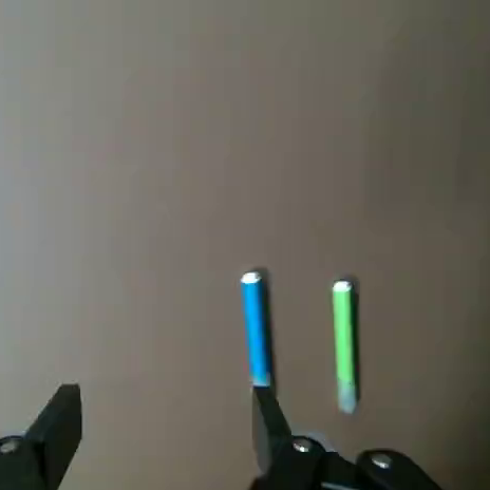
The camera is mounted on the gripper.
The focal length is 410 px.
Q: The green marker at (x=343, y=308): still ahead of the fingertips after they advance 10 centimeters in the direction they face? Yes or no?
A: Yes.
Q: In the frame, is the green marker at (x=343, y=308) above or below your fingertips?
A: Above.
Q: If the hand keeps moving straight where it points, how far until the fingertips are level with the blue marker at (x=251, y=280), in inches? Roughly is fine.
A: Around 8 inches.
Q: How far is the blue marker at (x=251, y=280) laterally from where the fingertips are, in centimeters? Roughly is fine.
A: Right 6 centimeters.
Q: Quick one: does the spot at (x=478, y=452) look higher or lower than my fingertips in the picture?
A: Lower.
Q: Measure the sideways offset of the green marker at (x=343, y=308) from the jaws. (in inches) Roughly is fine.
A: Right 6 inches.
